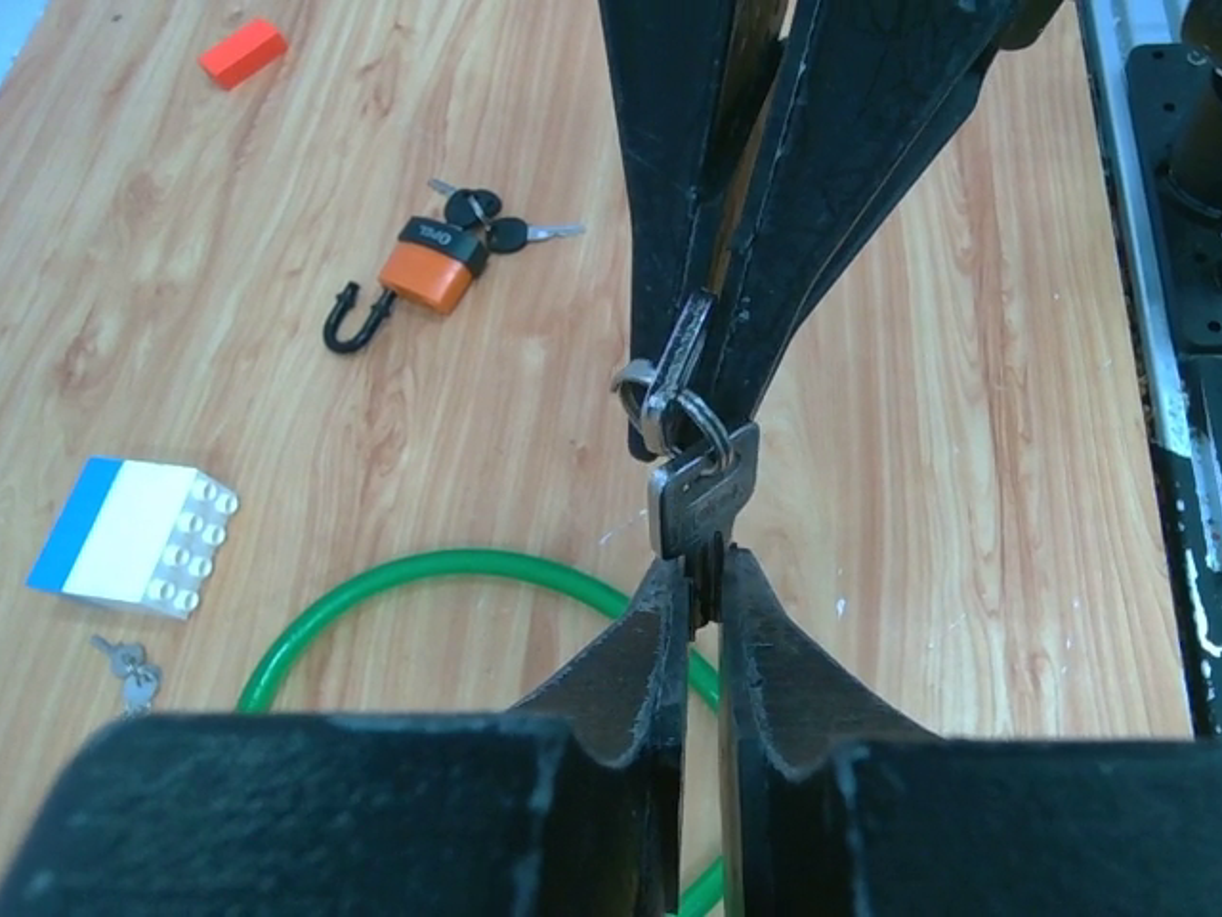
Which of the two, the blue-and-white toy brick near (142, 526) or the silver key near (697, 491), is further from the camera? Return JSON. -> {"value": "blue-and-white toy brick"}
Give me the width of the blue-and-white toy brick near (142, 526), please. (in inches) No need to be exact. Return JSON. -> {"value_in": 3}
